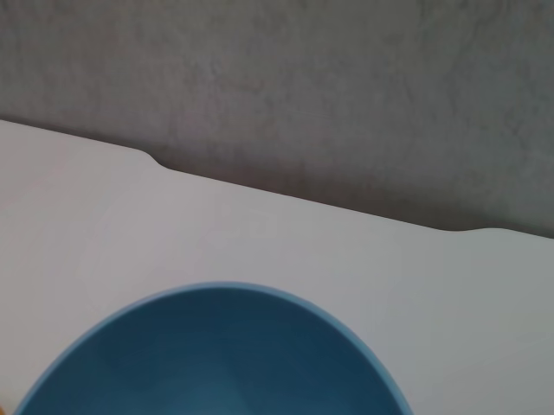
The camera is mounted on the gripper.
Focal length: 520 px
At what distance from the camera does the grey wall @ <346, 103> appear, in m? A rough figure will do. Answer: 0.51 meters
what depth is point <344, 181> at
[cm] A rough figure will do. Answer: 57 centimeters
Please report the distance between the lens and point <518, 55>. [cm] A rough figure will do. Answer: 43 centimeters
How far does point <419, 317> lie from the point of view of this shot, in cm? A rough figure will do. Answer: 42 centimeters
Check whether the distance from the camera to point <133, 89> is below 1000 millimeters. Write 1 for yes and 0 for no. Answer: 1
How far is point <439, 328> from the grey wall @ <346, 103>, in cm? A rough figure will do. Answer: 23 centimeters
